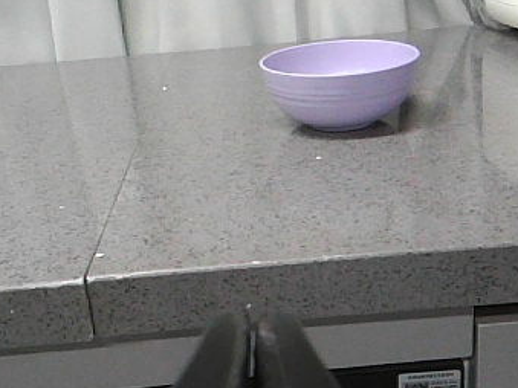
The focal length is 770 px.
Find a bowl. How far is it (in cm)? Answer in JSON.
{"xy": [338, 83], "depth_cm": 59.3}
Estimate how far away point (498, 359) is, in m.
0.481
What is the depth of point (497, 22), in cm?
96.1
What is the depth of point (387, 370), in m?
0.487
